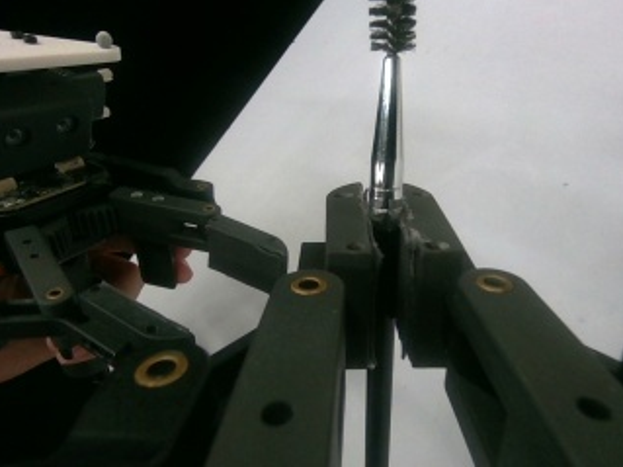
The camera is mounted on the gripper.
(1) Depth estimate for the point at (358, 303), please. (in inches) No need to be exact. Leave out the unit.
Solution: 3
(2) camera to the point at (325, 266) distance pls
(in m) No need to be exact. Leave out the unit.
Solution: 0.09
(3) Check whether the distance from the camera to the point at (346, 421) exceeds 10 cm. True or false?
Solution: True.
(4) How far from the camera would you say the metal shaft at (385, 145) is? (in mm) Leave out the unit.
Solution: 101
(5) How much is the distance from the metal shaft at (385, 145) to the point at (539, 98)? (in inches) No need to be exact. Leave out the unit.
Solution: 6
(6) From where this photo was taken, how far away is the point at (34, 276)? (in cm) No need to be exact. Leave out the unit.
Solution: 14
